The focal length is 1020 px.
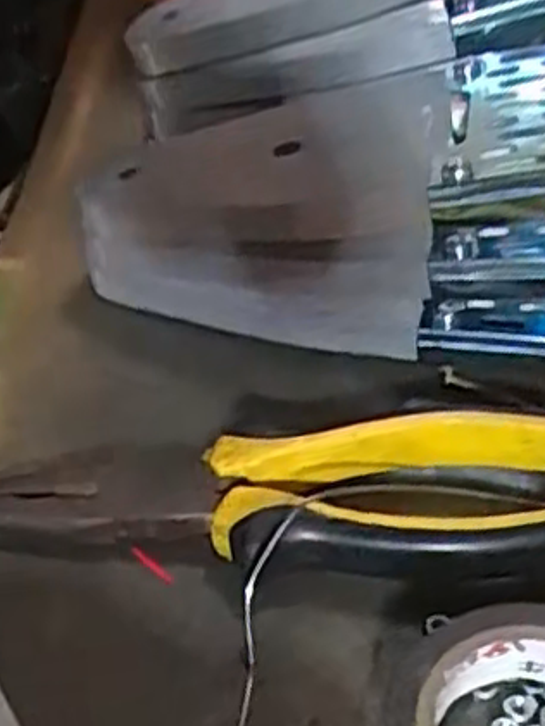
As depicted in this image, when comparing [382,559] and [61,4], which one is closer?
[382,559]

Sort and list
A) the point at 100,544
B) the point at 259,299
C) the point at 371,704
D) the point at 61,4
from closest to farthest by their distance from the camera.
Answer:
the point at 371,704, the point at 100,544, the point at 259,299, the point at 61,4

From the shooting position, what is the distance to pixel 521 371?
0.32 m

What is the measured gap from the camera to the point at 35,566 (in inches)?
10.50

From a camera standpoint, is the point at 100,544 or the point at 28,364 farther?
the point at 28,364

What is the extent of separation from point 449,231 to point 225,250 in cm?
6.6

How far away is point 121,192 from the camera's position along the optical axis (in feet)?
1.08

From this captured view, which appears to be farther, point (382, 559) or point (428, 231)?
point (428, 231)

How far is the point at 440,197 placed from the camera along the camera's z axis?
283mm

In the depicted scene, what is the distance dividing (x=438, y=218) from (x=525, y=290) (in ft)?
0.12

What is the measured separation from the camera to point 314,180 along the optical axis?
303mm

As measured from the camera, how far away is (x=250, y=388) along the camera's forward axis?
318 millimetres

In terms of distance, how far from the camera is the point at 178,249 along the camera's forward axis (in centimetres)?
31.8

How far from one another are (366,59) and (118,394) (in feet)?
0.46

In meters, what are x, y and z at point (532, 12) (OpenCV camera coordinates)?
(0.086, -0.114, 0.349)

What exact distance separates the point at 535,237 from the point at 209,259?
96 millimetres

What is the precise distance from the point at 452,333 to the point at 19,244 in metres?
0.16

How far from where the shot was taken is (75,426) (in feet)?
1.00

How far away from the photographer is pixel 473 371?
0.32 meters

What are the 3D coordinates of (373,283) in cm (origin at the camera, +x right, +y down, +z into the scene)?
(3.0, -2.3, 30.3)

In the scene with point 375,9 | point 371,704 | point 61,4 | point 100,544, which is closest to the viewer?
point 371,704

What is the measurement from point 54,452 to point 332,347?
91mm

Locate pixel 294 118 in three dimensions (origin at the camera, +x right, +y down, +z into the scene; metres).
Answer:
(0.007, -0.075, 0.330)
